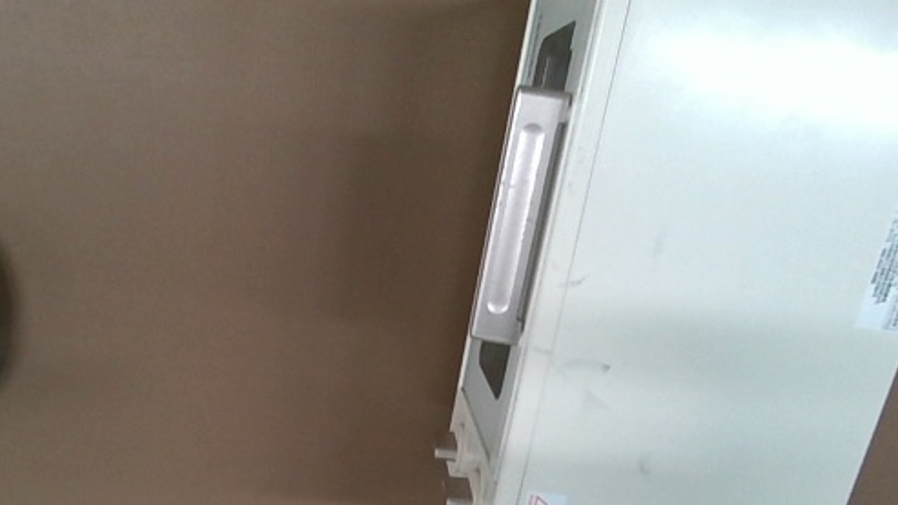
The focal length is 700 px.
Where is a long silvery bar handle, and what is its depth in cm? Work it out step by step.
Pixel: (540, 112)
Edges: (490, 339), (544, 90)
Apparent size = √((544 − 490)² + (339 − 90)²) = 255 px
Physical size ≈ 13.2 cm
Depth = focal length × physical size ÷ apparent size = 700 × 13.2 ÷ 255 = 36.2 cm
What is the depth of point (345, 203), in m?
0.549
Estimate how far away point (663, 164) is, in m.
0.343
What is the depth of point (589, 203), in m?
0.349
